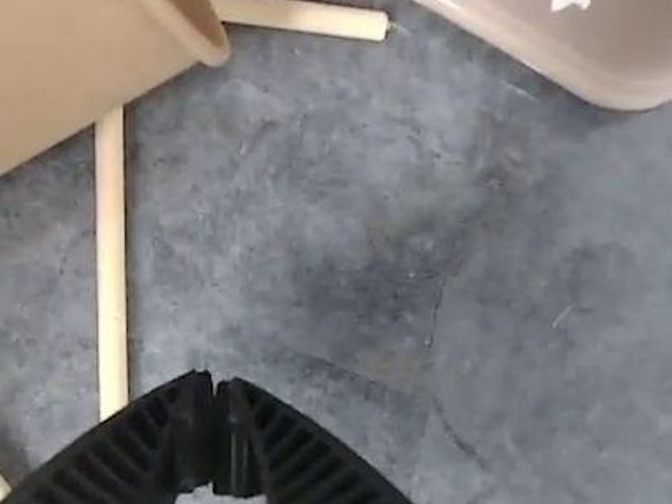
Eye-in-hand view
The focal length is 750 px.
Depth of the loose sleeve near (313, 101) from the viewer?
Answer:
I'd need a view that shows the loose sleeve, and this one doesn't.
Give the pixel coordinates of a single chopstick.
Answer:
(113, 260)
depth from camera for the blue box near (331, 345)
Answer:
I don't see a blue box.
